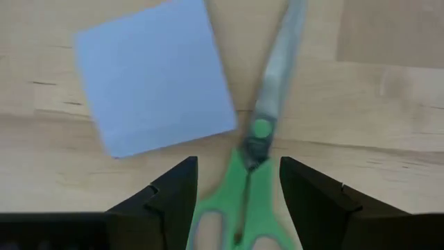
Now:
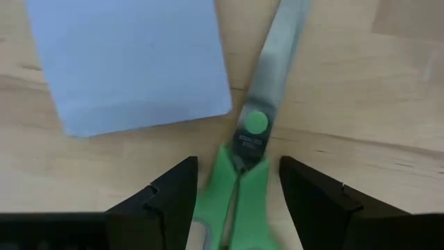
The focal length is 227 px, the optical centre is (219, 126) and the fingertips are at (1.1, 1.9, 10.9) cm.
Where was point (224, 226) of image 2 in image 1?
[237, 216]
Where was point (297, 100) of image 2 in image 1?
[288, 117]
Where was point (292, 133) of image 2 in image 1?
[286, 143]
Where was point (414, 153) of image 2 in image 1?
[381, 153]
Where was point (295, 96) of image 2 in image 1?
[286, 113]
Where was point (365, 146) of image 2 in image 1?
[343, 149]
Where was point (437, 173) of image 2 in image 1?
[401, 167]
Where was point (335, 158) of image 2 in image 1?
[322, 160]
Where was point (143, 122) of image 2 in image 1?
[167, 141]
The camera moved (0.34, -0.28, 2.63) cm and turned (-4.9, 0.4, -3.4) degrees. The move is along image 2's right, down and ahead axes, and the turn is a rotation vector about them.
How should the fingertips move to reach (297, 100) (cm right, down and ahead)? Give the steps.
Same point in image 1: (288, 117)
Lens distortion: small
Corrected for the turn = (288, 117) rotated by (4.9, -0.4, 3.4) degrees = (288, 102)
Parallax in x = 288 - 297 = -9 px, too small to triangulate
Estimated depth ~ 9.2 cm
Right of the camera = (x - centre x) * depth / focal length = (297 - 219) * 9.2 / 227 = 3.2 cm
Down from the camera = (y - centre y) * depth / focal length = (100 - 126) * 9.2 / 227 = -1.1 cm
From the fingertips = (right, down, depth) - fingertips = (3.2, -1.1, 9.2) - (1.1, 1.9, 10.9) = (2.1, -3.0, -1.7) cm
Between the fingers? no
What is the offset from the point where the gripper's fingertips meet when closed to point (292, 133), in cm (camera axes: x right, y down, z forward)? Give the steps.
Same point in image 1: (286, 143)
Lens distortion: small
Corrected for the turn = (286, 143) rotated by (4.9, -0.4, 3.4) degrees = (284, 127)
Parallax in x = 284 - 292 = -8 px, too small to triangulate
Estimated depth ~ 9.5 cm
Right of the camera = (x - centre x) * depth / focal length = (292 - 219) * 9.5 / 227 = 3.1 cm
Down from the camera = (y - centre y) * depth / focal length = (133 - 126) * 9.5 / 227 = 0.3 cm
From the fingertips = (right, down, depth) - fingertips = (3.1, 0.3, 9.5) - (1.1, 1.9, 10.9) = (2.0, -1.6, -1.4) cm
Between the fingers? no
